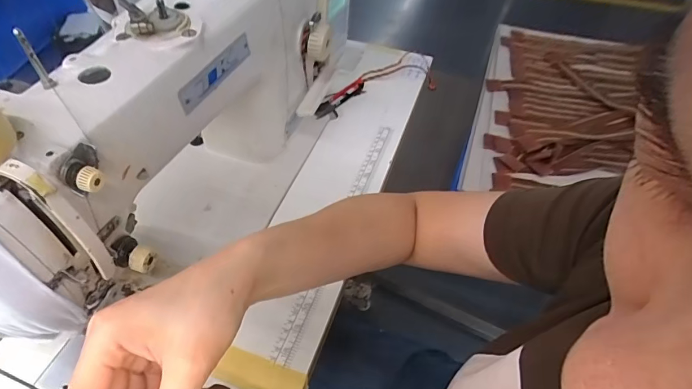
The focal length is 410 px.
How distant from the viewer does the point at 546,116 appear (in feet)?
2.541

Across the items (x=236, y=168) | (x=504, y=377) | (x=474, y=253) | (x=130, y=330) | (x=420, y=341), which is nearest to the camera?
(x=130, y=330)

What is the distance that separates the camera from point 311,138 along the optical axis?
56.9cm

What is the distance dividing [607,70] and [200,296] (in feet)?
3.219

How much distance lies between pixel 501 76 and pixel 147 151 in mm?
740

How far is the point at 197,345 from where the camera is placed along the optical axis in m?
0.194

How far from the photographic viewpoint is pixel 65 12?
118.1 cm

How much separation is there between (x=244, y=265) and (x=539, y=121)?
0.688 metres

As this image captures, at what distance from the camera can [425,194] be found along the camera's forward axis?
0.406 m

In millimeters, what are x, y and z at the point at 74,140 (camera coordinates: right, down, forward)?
(-166, -33, 236)

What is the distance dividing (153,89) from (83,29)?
1.224 metres

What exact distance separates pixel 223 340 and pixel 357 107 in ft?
1.569

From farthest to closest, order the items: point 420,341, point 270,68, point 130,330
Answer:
point 420,341, point 270,68, point 130,330

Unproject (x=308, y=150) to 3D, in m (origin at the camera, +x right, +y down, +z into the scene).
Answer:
(-0.053, -0.060, 0.556)

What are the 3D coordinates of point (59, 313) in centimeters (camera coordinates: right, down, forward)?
(-19.7, 8.2, 25.9)

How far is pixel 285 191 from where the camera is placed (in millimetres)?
498

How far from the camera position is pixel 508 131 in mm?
747

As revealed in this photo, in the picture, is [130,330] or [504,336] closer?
[130,330]

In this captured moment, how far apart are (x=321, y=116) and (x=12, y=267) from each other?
1.464 feet

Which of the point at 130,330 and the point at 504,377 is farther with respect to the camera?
the point at 504,377

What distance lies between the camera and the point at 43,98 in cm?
25.6

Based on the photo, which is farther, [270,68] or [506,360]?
[270,68]

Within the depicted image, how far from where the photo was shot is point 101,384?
0.181 metres
